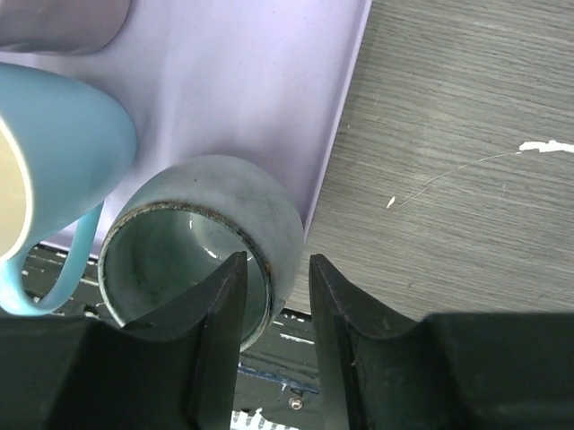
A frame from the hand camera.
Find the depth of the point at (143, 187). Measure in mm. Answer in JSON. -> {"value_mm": 162}
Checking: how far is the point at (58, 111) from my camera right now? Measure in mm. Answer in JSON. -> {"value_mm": 148}
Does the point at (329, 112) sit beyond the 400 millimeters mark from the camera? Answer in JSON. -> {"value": false}
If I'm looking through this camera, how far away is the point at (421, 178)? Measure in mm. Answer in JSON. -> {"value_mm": 212}
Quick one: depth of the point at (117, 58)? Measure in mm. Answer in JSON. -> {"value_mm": 207}
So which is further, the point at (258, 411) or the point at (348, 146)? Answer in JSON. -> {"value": "point at (258, 411)"}
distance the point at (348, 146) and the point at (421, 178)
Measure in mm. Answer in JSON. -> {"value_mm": 48}
